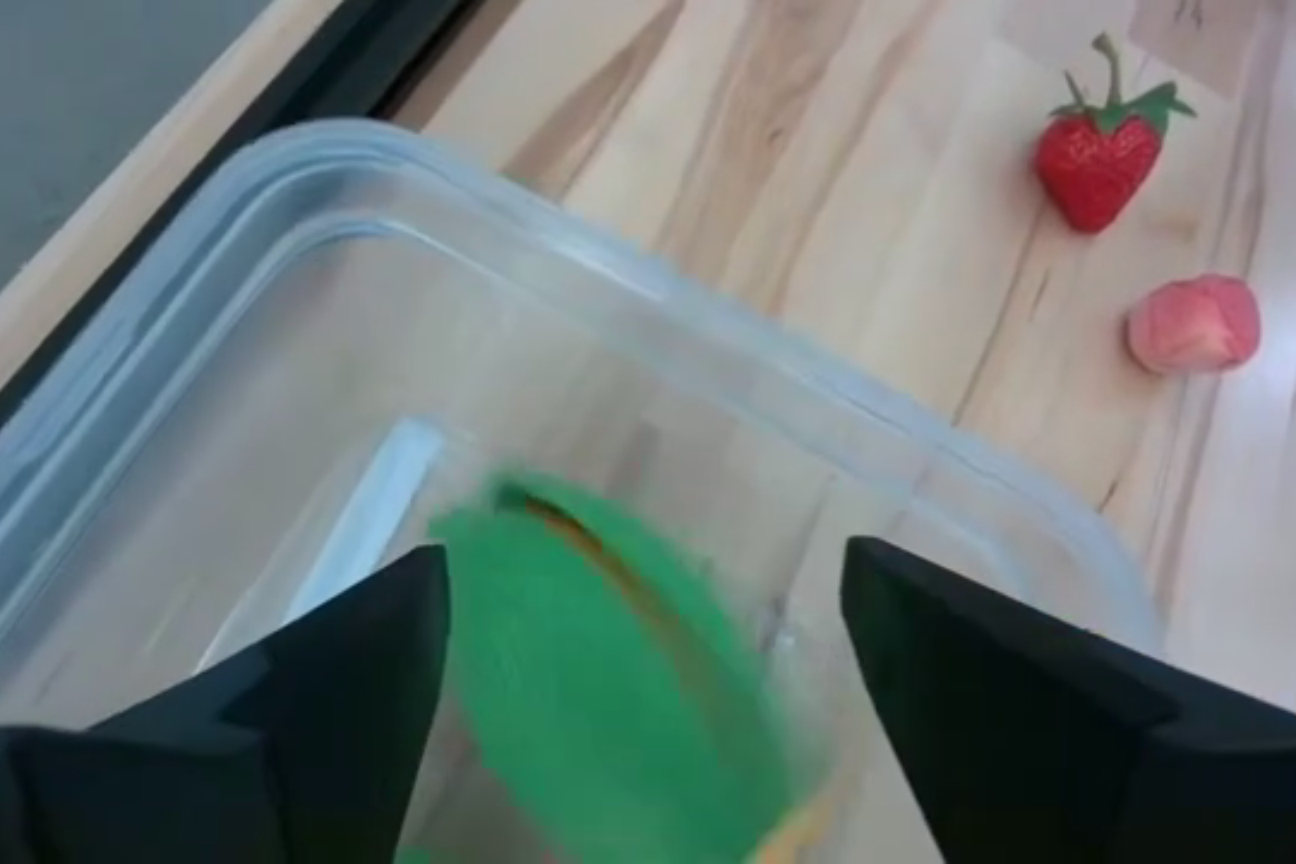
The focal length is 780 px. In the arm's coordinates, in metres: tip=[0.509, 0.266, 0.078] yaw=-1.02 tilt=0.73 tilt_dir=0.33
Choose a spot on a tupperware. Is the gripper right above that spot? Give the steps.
Tupperware: at (380, 332)
Where the gripper would land: (558, 635)
Error right in the image ≈ -0.045 m
Error up in the image ≈ 0.070 m
Image right, in the arm's axes = (cos(yaw), sin(yaw)) = (cos(-1.02), sin(-1.02)) = (0.523, -0.852)
Image up, in the arm's axes = (-sin(yaw), cos(yaw)) = (0.852, 0.523)
Move = error right × image right + error up × image up = -0.045 × (0.523, -0.852) + 0.070 × (0.852, 0.523) = (0.036, 0.075) m
New position = tip + move = (0.509, 0.266) + (0.036, 0.075) = (0.545, 0.341) m
Distance to move = √(0.036² + 0.075²) = 0.083 m
Lined up (within 0.02 m)? 0.083 ≥ 0.02, so no
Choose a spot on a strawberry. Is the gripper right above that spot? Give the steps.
Strawberry: at (1100, 142)
Where the gripper would land: (558, 635)
Error right in the image ≈ 0.153 m
Error up in the image ≈ 0.137 m
Image right, in the arm's axes = (cos(yaw), sin(yaw)) = (cos(-1.02), sin(-1.02)) = (0.523, -0.852)
Image up, in the arm's axes = (-sin(yaw), cos(yaw)) = (0.852, 0.523)
Move = error right × image right + error up × image up = 0.153 × (0.523, -0.852) + 0.137 × (0.852, 0.523) = (0.197, -0.059) m
New position = tip + move = (0.509, 0.266) + (0.197, -0.059) = (0.706, 0.207) m
Distance to move = √(0.197² + (-0.059)²) = 0.206 m
Lined up (within 0.02 m)? 0.206 ≥ 0.02, so no
